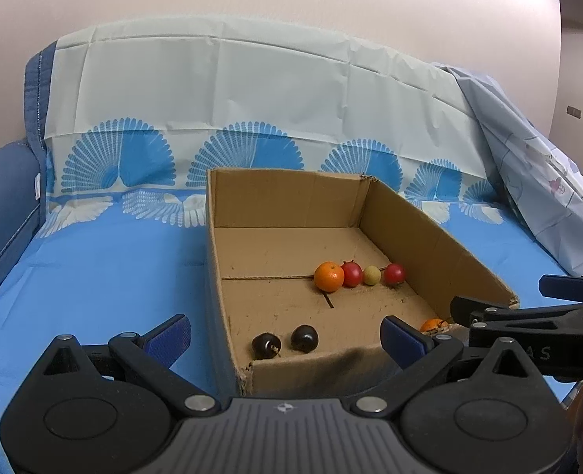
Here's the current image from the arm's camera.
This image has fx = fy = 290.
(1) If you measured from the camera, how much farther would the spot at <512, 275> be than the spot at <247, 383>? Measure in inches. No need to be exact.
Solution: About 15 in.
(2) Find the difference in distance from the camera, the spot at <104, 267> versus the spot at <444, 336>. Measure in inches. No need to be exact.
Solution: About 11 in.
(3) Tell which is farther away: the spot at <534, 222> or the spot at <106, 253>.
Solution: The spot at <534, 222>.
(4) please estimate depth for the spot at <344, 247>
Measure in inches. No need to be exact.
Solution: About 19 in.
